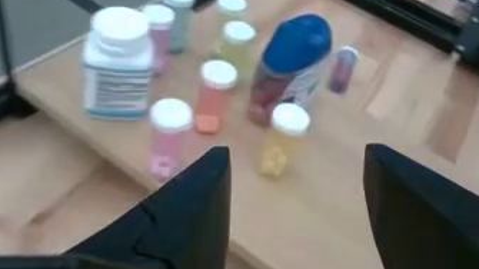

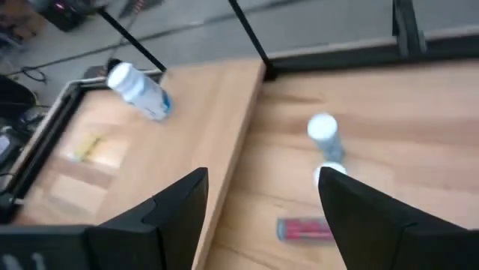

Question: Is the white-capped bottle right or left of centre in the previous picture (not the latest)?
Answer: left

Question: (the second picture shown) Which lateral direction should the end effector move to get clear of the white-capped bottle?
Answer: left

